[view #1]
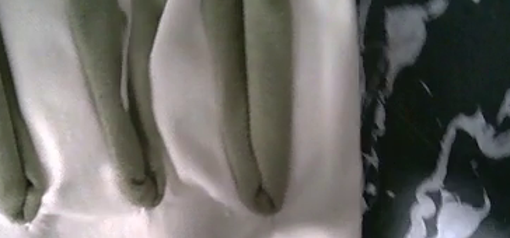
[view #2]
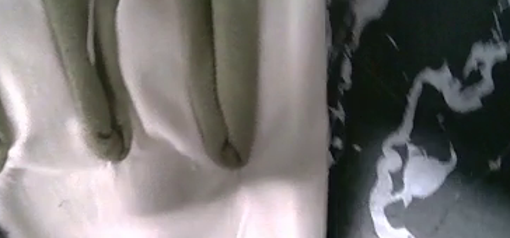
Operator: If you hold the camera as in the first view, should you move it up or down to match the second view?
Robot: down
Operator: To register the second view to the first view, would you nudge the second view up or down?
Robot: down
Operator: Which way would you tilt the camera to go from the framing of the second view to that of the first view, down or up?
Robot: up
